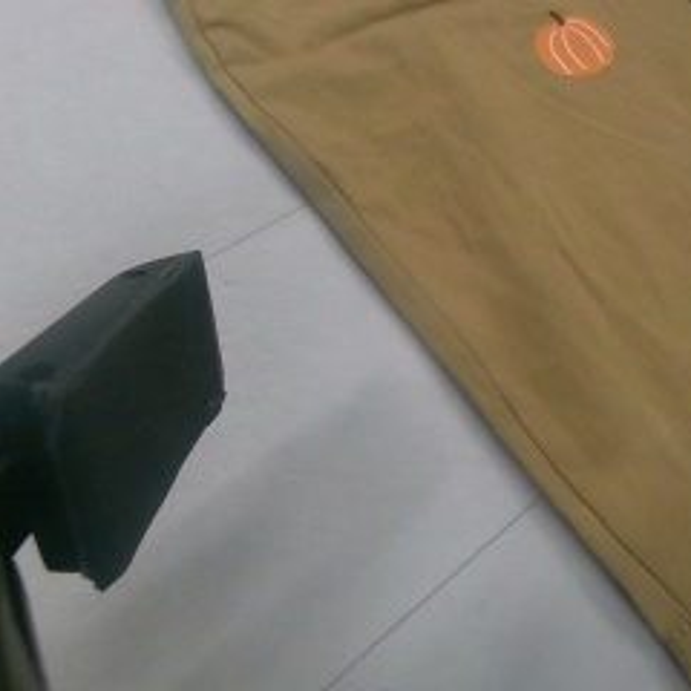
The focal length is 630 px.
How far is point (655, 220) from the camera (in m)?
0.173
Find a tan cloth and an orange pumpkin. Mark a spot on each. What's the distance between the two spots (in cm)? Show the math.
Tan cloth: pixel (548, 200), depth ≈ 17.2 cm
Orange pumpkin: pixel (574, 44), depth ≈ 19.8 cm
Difference in the image plane ≈ 5.7 cm
Depth difference = 19.8 − 17.2 = 2.6 cm
Total distance = √(difference in the image plane² + depth difference²) = √(5.7² + 2.6²) = 6.3 cm
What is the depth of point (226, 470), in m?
0.131
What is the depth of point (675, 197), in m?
0.178
